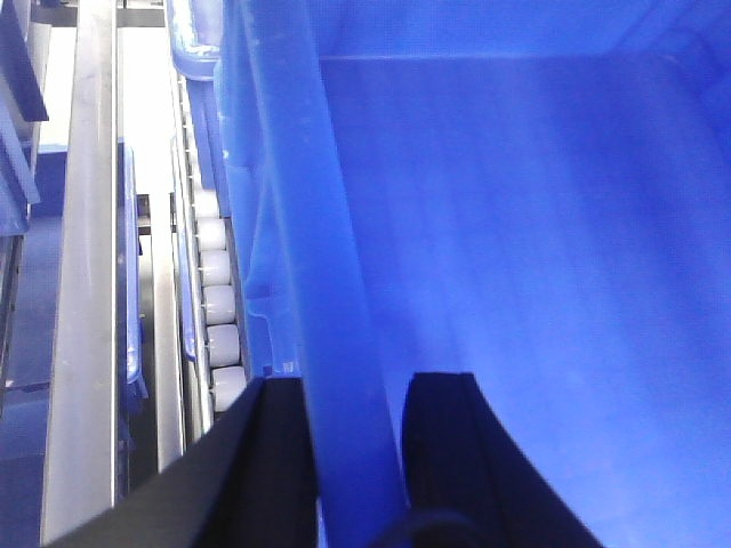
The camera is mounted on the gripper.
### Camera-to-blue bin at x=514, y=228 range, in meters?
0.312 metres

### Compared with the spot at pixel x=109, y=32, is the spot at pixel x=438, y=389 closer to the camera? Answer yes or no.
yes

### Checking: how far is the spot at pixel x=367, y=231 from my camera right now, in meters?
0.308 metres

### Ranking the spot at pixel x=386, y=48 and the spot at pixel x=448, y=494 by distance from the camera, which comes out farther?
the spot at pixel x=386, y=48

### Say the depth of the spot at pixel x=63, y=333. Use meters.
0.368 metres

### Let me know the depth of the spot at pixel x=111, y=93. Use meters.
0.505 metres

